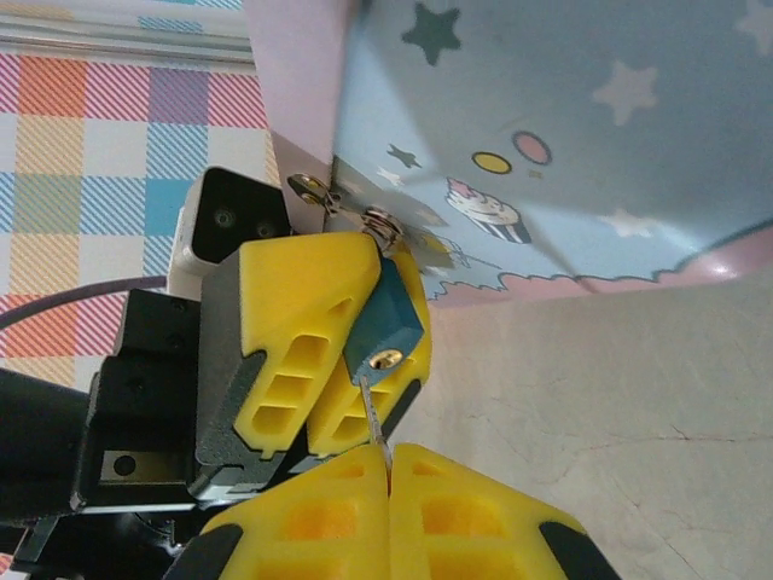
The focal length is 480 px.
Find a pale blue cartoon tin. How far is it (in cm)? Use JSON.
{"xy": [544, 121], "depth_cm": 5.6}
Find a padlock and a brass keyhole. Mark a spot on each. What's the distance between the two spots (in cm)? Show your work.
Padlock: pixel (389, 317), depth ≈ 11.0 cm
Brass keyhole: pixel (384, 360), depth ≈ 11.6 cm
Gap across the image ≈ 1.1 cm
Depth gap = 11.6 - 11.0 = 0.6 cm
Total distance = √(gap across the image² + depth gap²) = √(1.1² + 0.6²) = 1.3 cm
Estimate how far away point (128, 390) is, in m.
0.14
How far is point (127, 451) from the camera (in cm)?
14.0
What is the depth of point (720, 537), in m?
0.14
